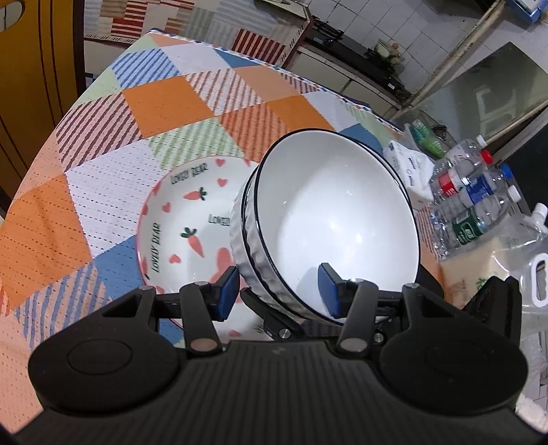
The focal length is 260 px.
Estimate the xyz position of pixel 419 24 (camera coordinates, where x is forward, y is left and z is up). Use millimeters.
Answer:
(1192, -978, 1293)

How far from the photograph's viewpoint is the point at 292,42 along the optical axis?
1091 mm

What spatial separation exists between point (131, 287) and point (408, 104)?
56.95 inches

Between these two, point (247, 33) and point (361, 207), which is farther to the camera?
point (247, 33)

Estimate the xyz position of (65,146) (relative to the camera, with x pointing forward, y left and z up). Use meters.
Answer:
(0.245, 0.281, 0.087)

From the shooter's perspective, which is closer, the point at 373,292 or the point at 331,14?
the point at 373,292

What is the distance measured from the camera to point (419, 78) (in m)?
1.290

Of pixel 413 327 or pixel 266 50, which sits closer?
pixel 413 327

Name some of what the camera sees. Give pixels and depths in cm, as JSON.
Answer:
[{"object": "rabbit plate", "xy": [178, 226], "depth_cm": 24.5}, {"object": "checked tablecloth", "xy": [164, 103], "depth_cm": 35.5}]

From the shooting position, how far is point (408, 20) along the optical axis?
118.5 centimetres

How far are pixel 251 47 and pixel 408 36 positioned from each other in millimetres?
1130

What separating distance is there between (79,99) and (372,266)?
452mm

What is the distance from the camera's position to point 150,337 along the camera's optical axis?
2.28 inches

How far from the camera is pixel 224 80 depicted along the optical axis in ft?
1.466

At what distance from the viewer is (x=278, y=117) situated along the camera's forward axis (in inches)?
17.96

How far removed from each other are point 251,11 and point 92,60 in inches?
38.95

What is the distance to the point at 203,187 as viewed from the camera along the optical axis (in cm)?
27.4

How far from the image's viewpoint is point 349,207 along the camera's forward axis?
18.8cm
